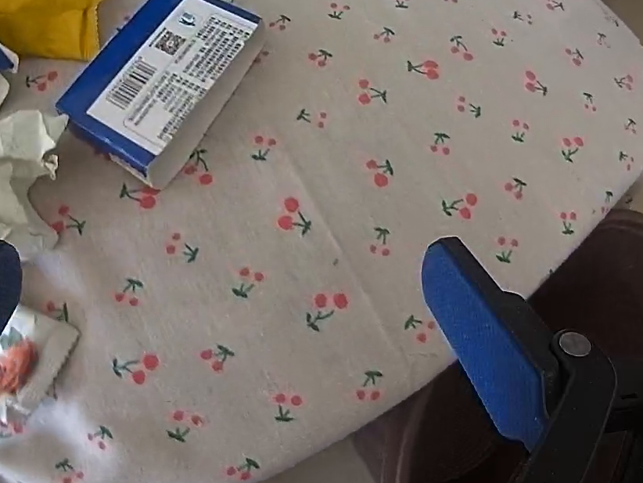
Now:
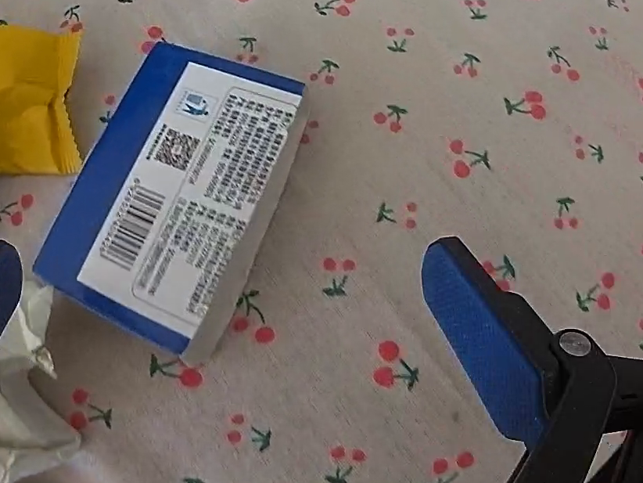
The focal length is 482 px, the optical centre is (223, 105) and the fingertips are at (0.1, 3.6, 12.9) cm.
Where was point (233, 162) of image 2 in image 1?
[205, 55]
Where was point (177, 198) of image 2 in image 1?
[164, 70]
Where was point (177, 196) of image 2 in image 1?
[164, 69]
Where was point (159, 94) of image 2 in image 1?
[164, 9]
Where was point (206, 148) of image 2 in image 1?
[189, 44]
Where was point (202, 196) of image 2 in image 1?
[181, 71]
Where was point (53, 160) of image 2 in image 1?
[79, 48]
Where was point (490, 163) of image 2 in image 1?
[386, 99]
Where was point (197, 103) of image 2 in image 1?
[188, 18]
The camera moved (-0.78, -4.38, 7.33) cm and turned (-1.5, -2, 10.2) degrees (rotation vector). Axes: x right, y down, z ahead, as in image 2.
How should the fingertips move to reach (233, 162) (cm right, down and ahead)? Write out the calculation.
Same point in image 1: (205, 55)
Lens distortion: small
Without the rotation = (205, 55) rotated by (1.5, 2, -10.2) degrees = (212, 45)
Parallax in y = 45 − 162 = -117 px
Pixels from centre = 45 − 105 = -60 px
Depth = (focal length × move down − pixels from centre × move ahead) / parallax = (482 × (-4.38) − (-60) × 7.33) / (-117) = (-2111.16 − (-439.8)) / (-117) = -1671.36 / (-117) = 14.3 cm
Right of the camera = (x − centre x) × depth / focal length = (233 − 223) × 14.3 / 482 = 0.3 cm
Down from the camera = (y − centre y) × depth / focal length = (162 − 105) × 14.3 / 482 = 1.7 cm
Offset = (right, down, depth) − fingertips = (0.3, 1.7, 14.3) − (0.1, 3.6, 12.9) = (0.2, -1.9, 1.4) cm
If I closed now, would that point be between the fingertips? no
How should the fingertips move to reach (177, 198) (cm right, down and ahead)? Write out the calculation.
Same point in image 1: (164, 70)
Lens distortion: small
Without the rotation = (164, 70) rotated by (1.5, 2, -10.2) degrees = (174, 67)
Parallax in y = 67 − 198 = -131 px
Pixels from centre = 67 − 105 = -38 px
Depth = (focal length × move down − pixels from centre × move ahead) / parallax = (482 × (-4.38) − (-38) × 7.33) / (-131) = (-2111.16 − (-278.54)) / (-131) = -1832.62 / (-131) = 14.0 cm
Right of the camera = (x − centre x) × depth / focal length = (177 − 223) × 14.0 / 482 = -1.3 cm
Down from the camera = (y − centre y) × depth / focal length = (198 − 105) × 14.0 / 482 = 2.7 cm
Offset = (right, down, depth) − fingertips = (-1.3, 2.7, 14.0) − (0.1, 3.6, 12.9) = (-1.4, -0.9, 1.1) cm
If I closed now, would that point be between the fingertips? maybe
